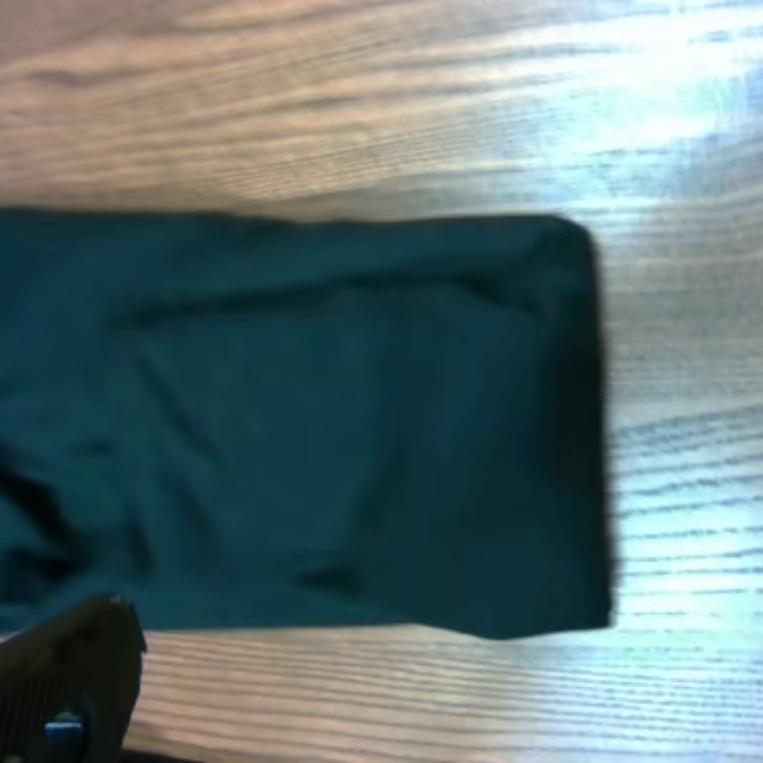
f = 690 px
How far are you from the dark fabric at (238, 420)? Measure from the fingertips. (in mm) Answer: The gap is 237 mm.
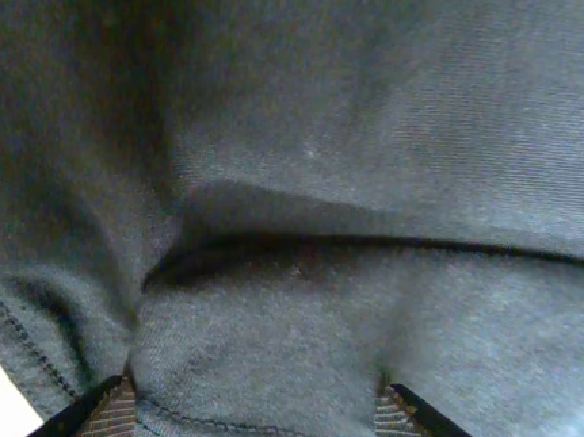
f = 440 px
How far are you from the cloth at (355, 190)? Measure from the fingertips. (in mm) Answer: The gap is 51 mm.
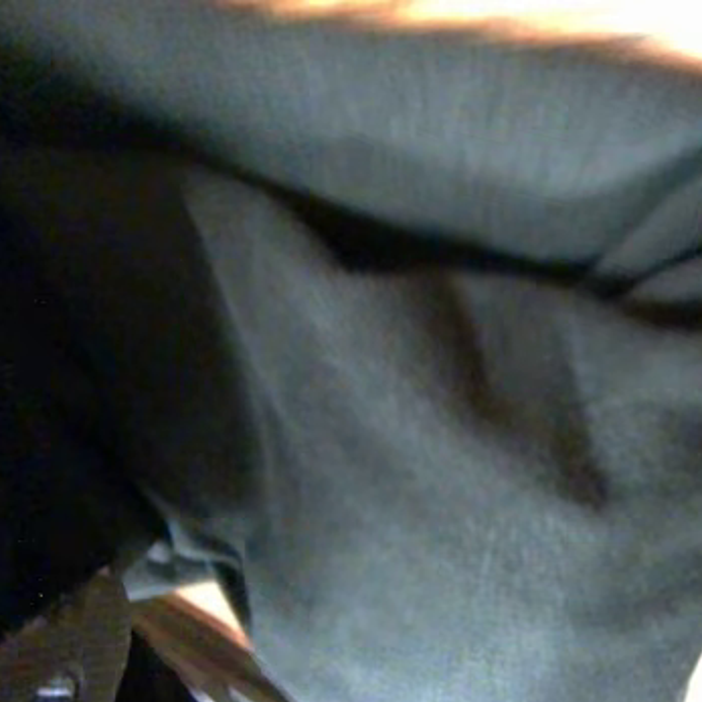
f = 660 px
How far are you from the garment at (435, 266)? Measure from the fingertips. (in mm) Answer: The gap is 49 mm.
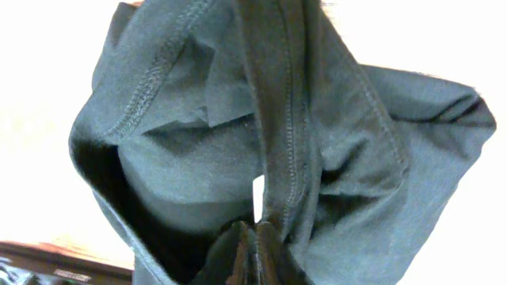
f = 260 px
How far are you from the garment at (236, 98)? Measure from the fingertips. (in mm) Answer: The gap is 60 mm.
